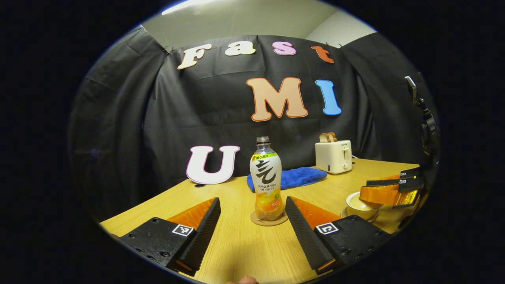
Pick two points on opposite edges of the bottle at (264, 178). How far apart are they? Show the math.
Physical size ≈ 5.3 cm
Endpoints: (252, 179), (280, 177)
Size in the image = sqrt((280 - 252)^2 + (179 - 177)^2) = 28 px
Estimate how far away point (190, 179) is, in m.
0.569
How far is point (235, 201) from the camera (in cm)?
36.9
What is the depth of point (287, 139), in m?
0.741
